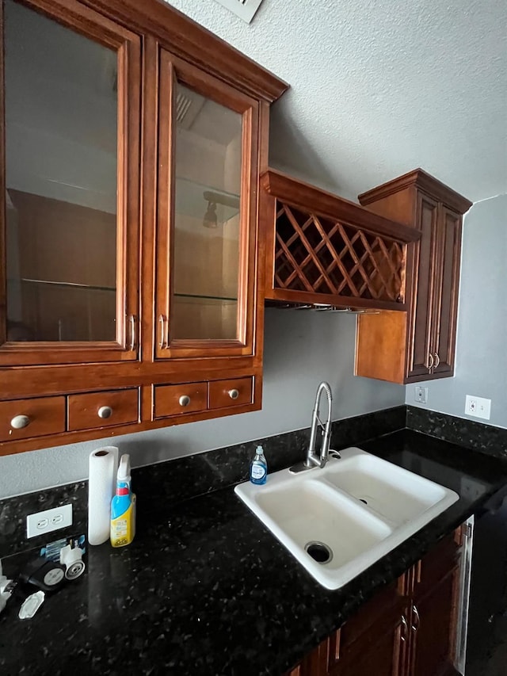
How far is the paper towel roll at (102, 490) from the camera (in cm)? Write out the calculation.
Endpoints: (104, 447), (101, 544)
Physical span ≈ 30.7 cm
Span in the image = √((104 - 101)² + (544 - 447)²) = 97 px
Focal length ≈ 280 px
Distance from the camera = focal length × physical span / span in the image = 280 × 30.7 / 97 = 88.6 cm
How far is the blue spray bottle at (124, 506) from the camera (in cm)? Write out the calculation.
Endpoints: (125, 454), (122, 547)
Physical span ≈ 29.1 cm
Span in the image = √((125 - 122)² + (547 - 454)²) = 93 px
Distance from the camera = focal length × physical span / span in the image = 280 × 29.1 / 93 = 87.6 cm
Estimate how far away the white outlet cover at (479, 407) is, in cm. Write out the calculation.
Endpoints: (464, 405), (490, 410)
Physical span ≈ 15.4 cm
Span in the image = √((490 - 464)² + (410 - 405)²) = 26 px
Distance from the camera = focal length × physical span / span in the image = 280 × 15.4 / 26 = 165.8 cm
